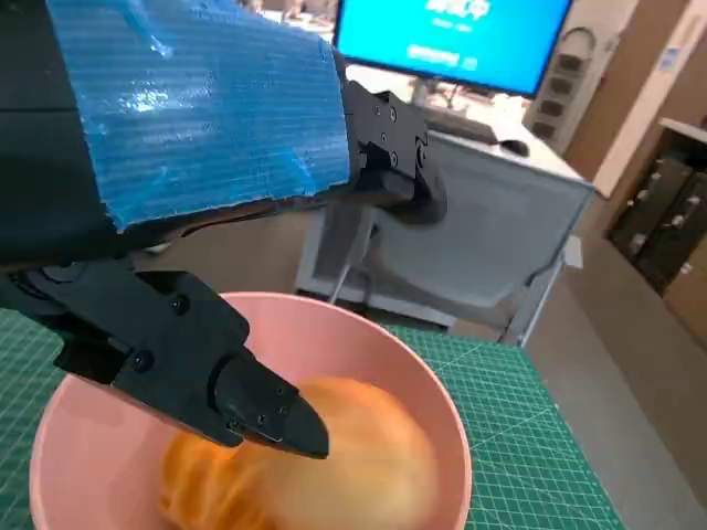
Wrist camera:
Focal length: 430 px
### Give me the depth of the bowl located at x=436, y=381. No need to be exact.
Roughly 26 cm.

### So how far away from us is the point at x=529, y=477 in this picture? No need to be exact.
Roughly 33 cm.

